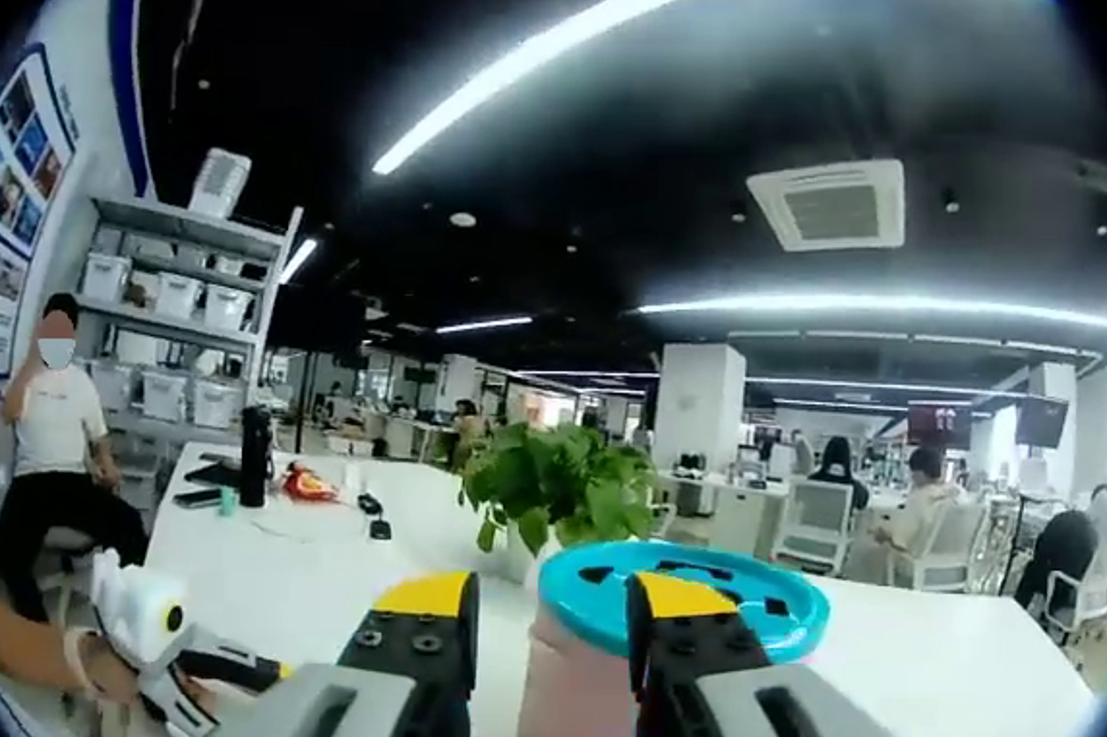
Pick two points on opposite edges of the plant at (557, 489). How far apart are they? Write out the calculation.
Actual size ~ 32.3 cm
Endpoints: (461, 489), (649, 489)
Apparent size = 649 - 461 = 188 px
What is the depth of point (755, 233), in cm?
260.7
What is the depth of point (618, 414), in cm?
557.4
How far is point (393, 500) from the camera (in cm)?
110.8
